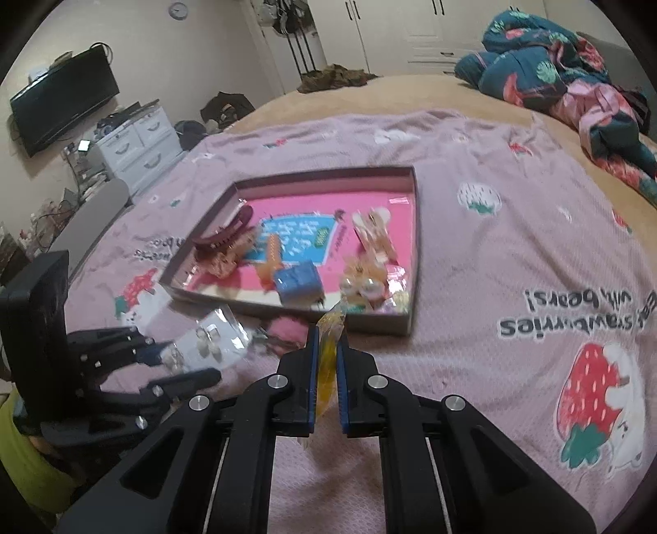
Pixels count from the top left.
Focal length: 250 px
<question>Could you estimate how far point (408,82) is from the camera?</question>
<answer>roughly 98.0 cm</answer>
<question>What depth would a depth sensor at the camera report for point (233,279)?</question>
<answer>roughly 29.8 cm</answer>
<question>distance from point (408,82) to point (311,448)?</question>
<answer>roughly 144.0 cm</answer>
